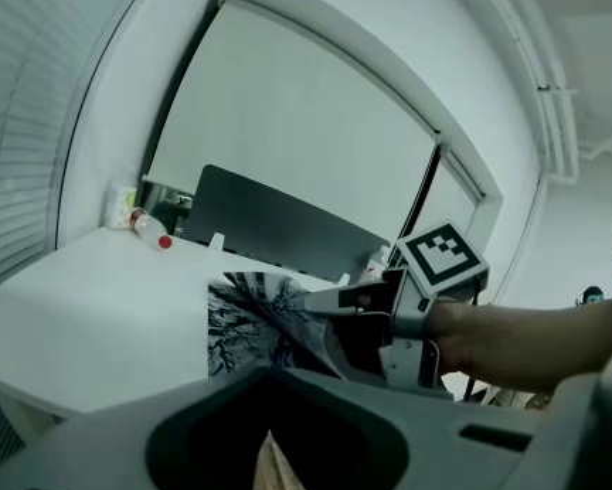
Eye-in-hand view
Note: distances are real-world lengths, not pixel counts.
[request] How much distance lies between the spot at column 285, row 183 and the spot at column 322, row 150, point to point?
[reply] 214 mm
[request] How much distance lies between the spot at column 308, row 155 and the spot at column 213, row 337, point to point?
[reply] 793 mm
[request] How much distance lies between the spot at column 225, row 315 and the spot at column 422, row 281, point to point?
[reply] 306 mm
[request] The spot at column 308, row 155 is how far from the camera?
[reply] 865 mm
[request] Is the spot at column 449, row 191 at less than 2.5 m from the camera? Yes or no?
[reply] yes
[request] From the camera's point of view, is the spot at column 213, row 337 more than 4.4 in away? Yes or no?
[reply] yes
